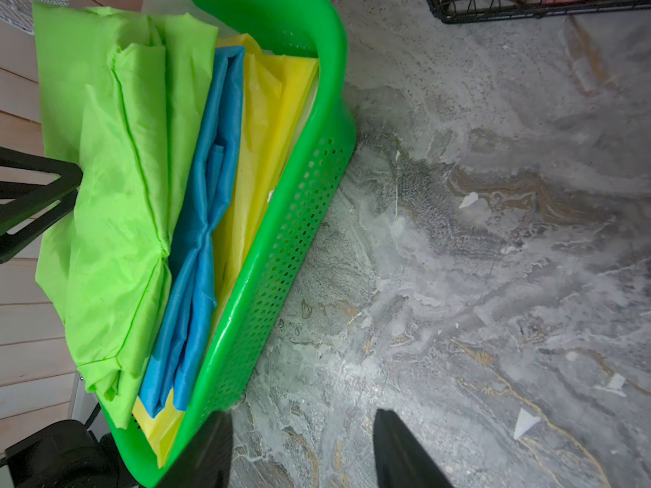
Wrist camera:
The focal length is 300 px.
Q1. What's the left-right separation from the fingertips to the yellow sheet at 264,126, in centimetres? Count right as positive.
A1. -3.1

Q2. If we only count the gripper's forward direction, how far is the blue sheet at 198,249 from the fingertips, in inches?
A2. 4.3

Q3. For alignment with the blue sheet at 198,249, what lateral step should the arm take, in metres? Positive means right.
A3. -0.072

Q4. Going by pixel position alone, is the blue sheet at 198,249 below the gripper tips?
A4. no

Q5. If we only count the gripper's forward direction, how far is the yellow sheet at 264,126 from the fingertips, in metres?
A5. 0.144

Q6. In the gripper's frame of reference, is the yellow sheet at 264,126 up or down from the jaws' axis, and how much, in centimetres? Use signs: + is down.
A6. -7.0

